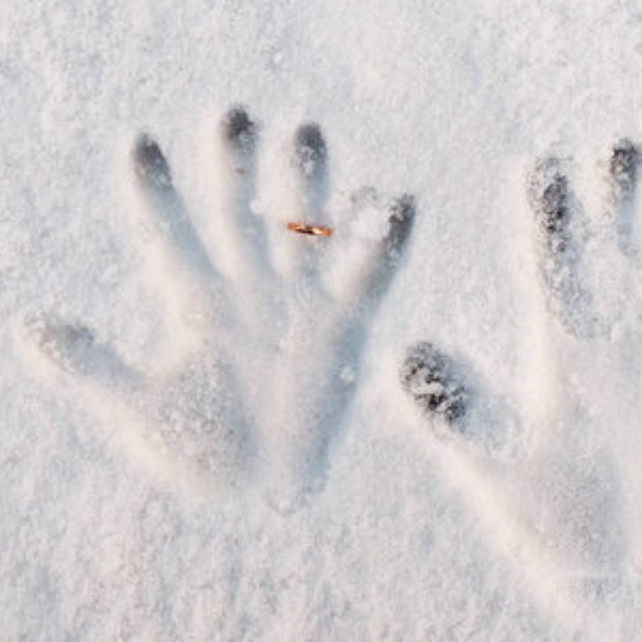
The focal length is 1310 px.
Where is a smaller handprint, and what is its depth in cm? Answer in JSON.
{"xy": [247, 317], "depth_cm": 56.1}
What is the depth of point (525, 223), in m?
0.56
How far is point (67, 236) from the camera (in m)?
0.56
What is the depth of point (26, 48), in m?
0.57
